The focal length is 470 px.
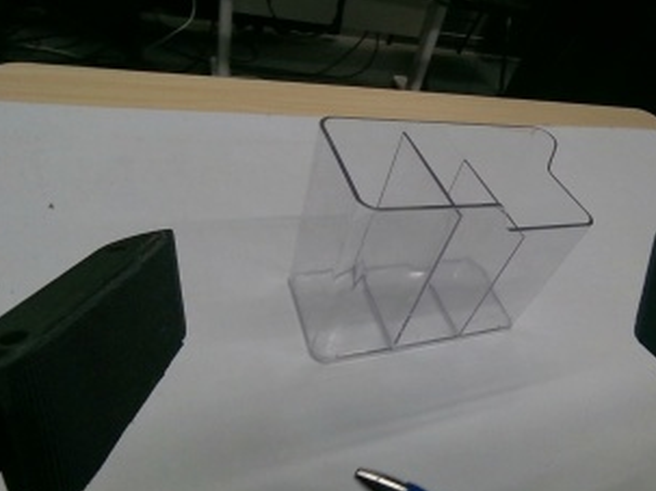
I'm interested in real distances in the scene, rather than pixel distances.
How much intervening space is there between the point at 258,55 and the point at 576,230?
1.816 m

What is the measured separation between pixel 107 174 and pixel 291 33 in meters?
1.932

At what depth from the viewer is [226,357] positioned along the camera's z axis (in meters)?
0.228

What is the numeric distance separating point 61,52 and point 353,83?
38.14 inches

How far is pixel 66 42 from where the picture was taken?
62.80 inches

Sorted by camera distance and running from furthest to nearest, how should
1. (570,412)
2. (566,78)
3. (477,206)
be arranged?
1. (566,78)
2. (570,412)
3. (477,206)

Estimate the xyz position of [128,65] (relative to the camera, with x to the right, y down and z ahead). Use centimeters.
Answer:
(-63.4, -57.9, 157.8)

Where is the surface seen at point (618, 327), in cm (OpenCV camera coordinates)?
(19.0, 5.4, 28.8)

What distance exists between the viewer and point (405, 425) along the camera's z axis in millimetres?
219

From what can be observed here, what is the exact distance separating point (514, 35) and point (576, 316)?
2.348 metres

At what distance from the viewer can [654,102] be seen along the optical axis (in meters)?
1.115

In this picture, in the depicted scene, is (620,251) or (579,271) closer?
(579,271)

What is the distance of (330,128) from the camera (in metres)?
0.204

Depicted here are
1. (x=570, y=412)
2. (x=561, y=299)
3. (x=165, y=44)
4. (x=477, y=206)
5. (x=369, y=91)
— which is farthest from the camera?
(x=165, y=44)

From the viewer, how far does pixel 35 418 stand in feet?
0.193

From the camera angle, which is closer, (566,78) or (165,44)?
(566,78)

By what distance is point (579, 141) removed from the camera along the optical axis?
0.474m

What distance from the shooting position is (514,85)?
1.426m

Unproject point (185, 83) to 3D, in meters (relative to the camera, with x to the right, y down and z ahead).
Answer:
(-0.125, -0.144, 0.431)

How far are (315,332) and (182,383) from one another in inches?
2.45

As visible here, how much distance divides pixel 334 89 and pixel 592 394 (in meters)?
0.364

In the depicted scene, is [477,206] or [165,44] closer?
[477,206]

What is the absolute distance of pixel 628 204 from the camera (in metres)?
0.404
